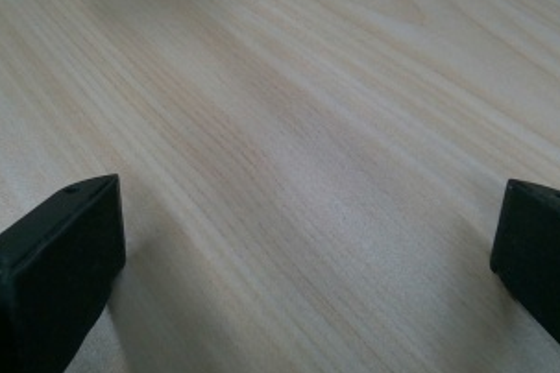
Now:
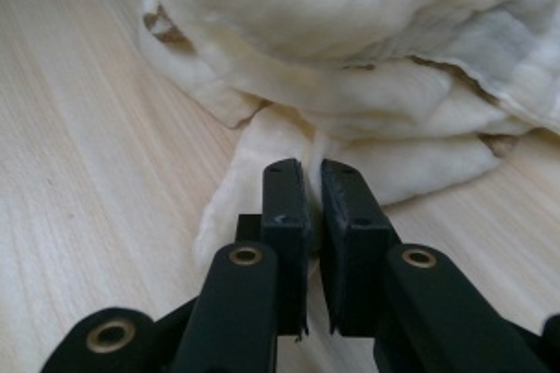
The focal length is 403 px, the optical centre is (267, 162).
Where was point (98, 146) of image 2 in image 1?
out of view
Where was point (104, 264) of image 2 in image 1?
out of view
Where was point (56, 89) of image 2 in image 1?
out of view
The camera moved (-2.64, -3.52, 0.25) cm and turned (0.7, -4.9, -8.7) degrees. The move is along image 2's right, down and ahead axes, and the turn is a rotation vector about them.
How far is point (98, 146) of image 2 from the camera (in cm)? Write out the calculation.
Same point in image 1: out of view, so can't triangulate
Depth ~ 13.2 cm
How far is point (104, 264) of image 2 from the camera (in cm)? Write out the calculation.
Same point in image 1: out of view, so can't triangulate
Depth ~ 11.3 cm
